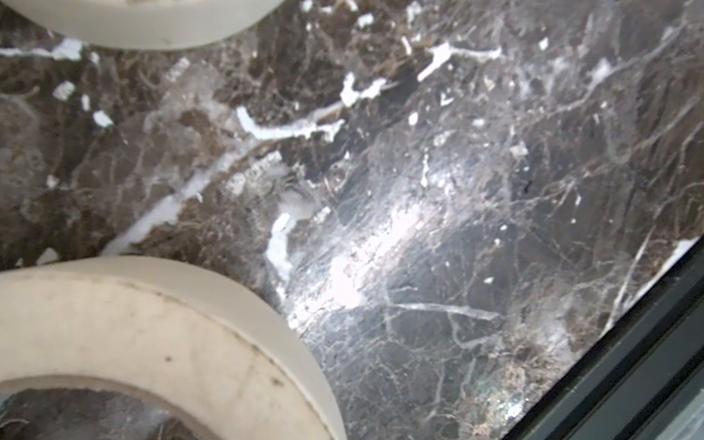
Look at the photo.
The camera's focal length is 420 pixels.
Prompt: How much is the distance from the surface at x=698, y=74 to the table seen at x=497, y=158?
(1) 0.15 m (2) 0.09 m
Response: (2) 0.09 m

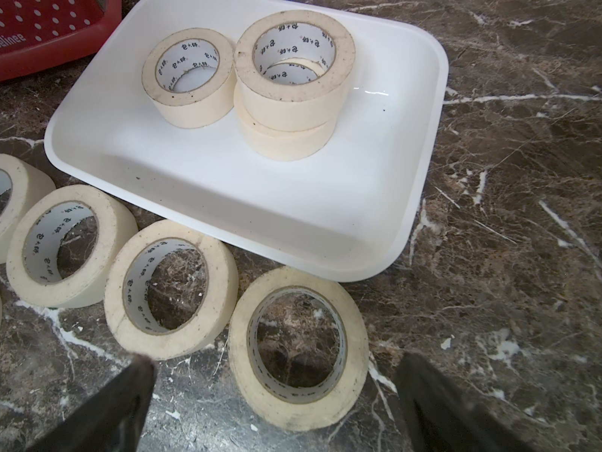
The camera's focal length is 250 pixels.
Prompt: How much is the distance from the surface at x=377, y=206 to the end roll seen at x=293, y=417?
(1) 0.04 m (2) 0.19 m (3) 0.09 m
Response: (2) 0.19 m

